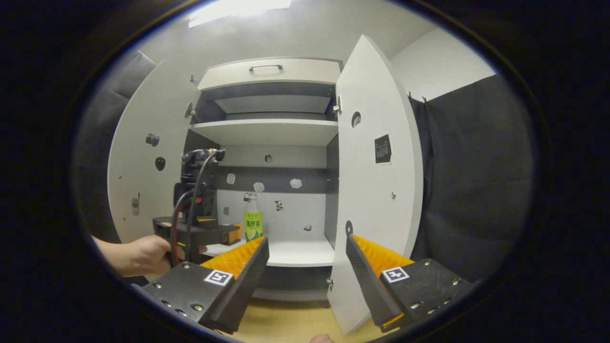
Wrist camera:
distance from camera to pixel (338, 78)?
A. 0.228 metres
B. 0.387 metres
B.
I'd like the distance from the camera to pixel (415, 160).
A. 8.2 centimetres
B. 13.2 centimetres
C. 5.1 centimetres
B.
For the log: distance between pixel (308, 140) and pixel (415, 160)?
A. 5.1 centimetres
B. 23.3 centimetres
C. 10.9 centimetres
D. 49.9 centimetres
D.
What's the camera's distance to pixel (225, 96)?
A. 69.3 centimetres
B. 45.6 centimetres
B.
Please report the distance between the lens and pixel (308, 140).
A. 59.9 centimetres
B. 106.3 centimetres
A.
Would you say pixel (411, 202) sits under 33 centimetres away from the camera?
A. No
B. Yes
B.
